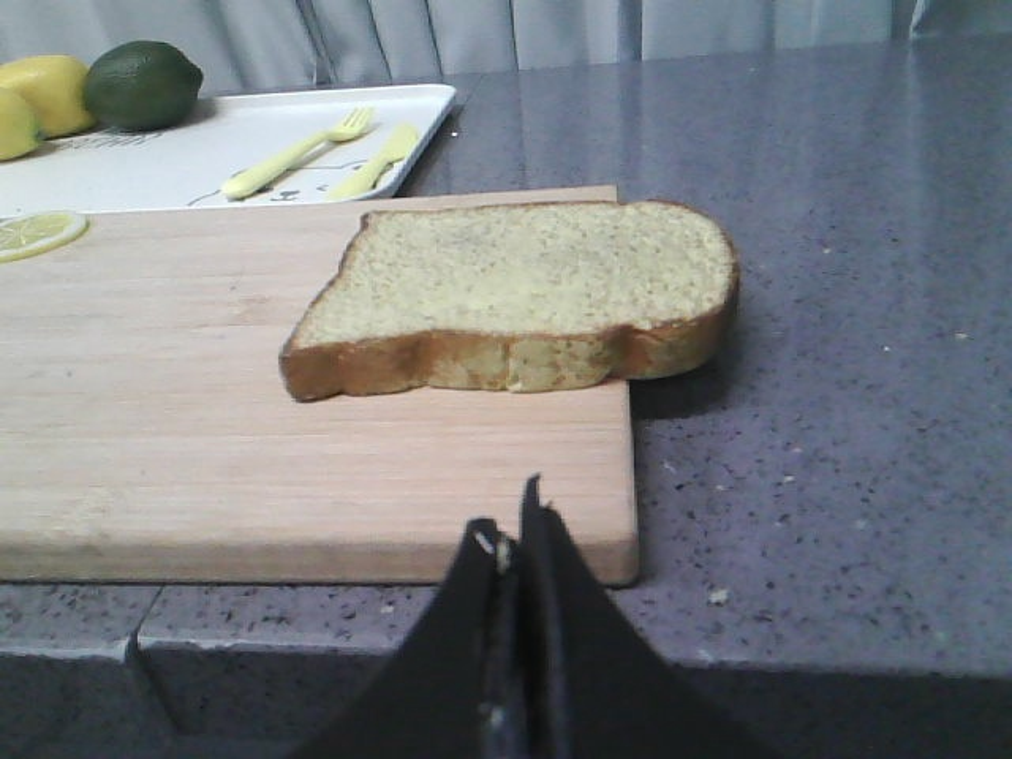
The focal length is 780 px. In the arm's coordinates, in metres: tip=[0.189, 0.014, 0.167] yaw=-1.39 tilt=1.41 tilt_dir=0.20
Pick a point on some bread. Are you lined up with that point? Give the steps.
Bread: at (522, 291)
Spot straight below the gripper: below the image
Error right in the image ≈ 0.001 m
Error up in the image ≈ 0.148 m
Image right, in the arm's axes = (cos(yaw), sin(yaw)) = (cos(-1.39), sin(-1.39)) = (0.180, -0.984)
Image up, in the arm's axes = (-sin(yaw), cos(yaw)) = (0.984, 0.180)
Move = error right × image right + error up × image up = 0.001 × (0.180, -0.984) + 0.148 × (0.984, 0.180) = (0.146, 0.026) m
Target = tip + move = (0.189, 0.014) + (0.146, 0.026) = (0.335, 0.040) m
Distance to move = √(0.146² + 0.026²) = 0.148 m
Lined up (within 0.02 m)? 0.148 ≥ 0.02, so no
